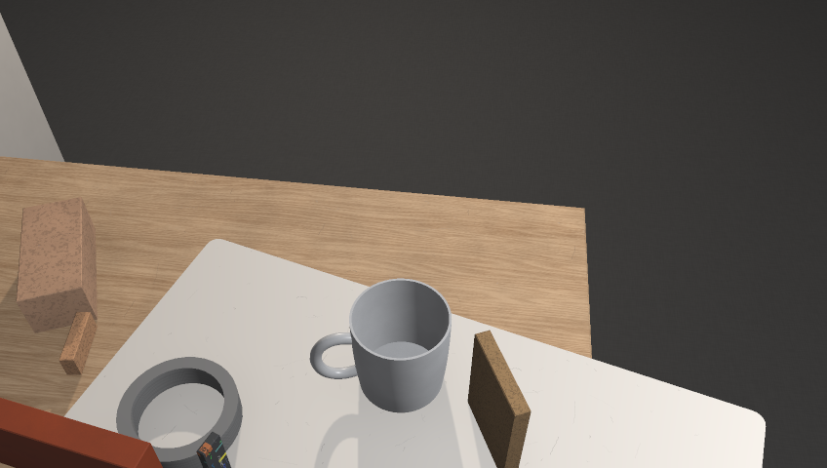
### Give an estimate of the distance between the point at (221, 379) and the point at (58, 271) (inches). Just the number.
7.7

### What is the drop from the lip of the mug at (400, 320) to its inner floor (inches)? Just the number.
3.3

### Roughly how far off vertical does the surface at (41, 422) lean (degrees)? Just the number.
90

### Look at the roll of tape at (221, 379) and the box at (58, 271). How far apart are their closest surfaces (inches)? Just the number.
4.0

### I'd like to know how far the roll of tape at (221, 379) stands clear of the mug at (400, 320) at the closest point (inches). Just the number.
2.6

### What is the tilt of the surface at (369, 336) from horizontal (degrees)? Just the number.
86

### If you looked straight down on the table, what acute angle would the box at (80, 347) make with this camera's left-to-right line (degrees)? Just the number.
88

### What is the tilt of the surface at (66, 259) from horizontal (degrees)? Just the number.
0

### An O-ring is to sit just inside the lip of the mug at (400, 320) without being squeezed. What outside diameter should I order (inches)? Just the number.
3.1

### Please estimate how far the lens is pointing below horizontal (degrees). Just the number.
46

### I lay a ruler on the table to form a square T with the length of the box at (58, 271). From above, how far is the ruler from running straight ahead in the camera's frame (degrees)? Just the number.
73

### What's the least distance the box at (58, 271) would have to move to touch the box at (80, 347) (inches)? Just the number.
0.2

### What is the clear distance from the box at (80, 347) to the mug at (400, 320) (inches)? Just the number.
8.4

